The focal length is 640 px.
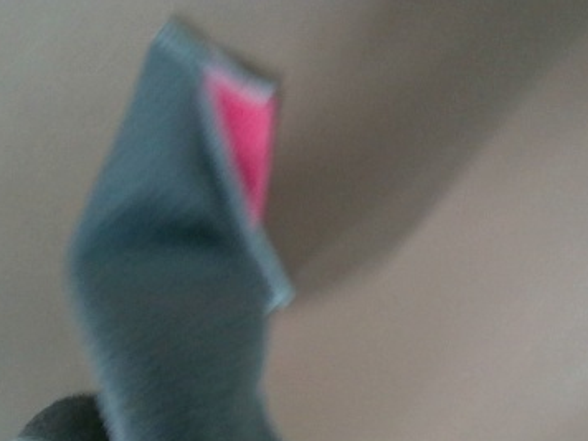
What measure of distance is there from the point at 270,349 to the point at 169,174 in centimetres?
12.2

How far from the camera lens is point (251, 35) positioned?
0.255 m

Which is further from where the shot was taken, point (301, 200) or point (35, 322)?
point (35, 322)

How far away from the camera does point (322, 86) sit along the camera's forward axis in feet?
0.872

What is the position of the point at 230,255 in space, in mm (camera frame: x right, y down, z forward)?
(-24, 14, 253)

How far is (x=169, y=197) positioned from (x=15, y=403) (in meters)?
0.172

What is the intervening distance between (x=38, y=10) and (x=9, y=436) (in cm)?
23.1

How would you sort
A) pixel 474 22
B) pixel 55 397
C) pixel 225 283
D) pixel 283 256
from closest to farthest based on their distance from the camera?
pixel 225 283 < pixel 474 22 < pixel 283 256 < pixel 55 397

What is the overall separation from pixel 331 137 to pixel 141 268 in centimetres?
9.9

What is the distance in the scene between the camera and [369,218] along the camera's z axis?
29.8cm

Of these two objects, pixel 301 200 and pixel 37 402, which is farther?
pixel 37 402

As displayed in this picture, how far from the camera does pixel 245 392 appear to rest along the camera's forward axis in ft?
0.612

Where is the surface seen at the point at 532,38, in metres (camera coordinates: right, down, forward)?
(0.097, -0.074, 0.259)

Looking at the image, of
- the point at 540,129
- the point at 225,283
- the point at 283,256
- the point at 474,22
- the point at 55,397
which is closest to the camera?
the point at 225,283

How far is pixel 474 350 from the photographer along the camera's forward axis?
1.129 feet

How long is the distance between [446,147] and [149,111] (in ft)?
0.409

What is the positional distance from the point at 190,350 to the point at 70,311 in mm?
144

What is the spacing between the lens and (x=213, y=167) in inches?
10.26

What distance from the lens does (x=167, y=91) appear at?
260 millimetres

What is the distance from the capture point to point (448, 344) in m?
0.341

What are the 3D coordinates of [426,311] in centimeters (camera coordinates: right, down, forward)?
(7.0, 4.8, 32.8)

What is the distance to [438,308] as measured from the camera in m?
0.328

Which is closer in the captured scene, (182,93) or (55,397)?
(182,93)
